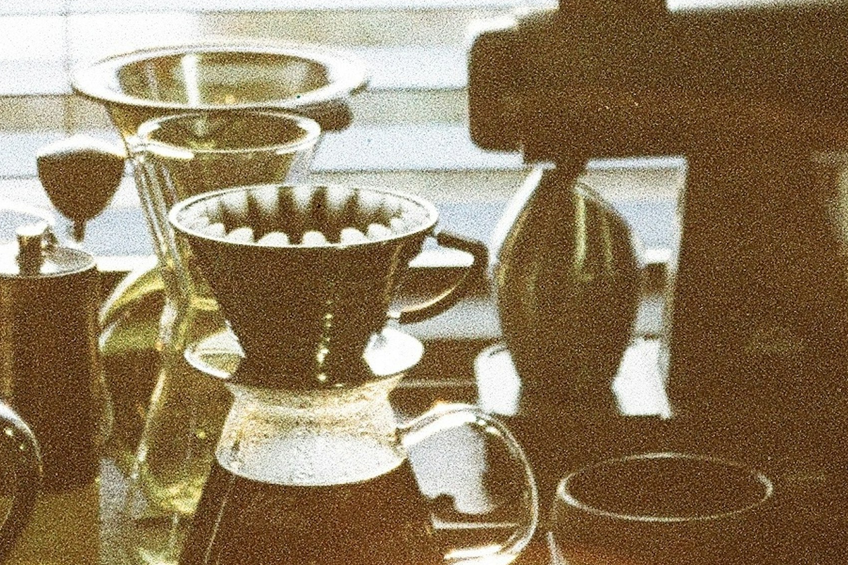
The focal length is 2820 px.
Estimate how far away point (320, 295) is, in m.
1.590
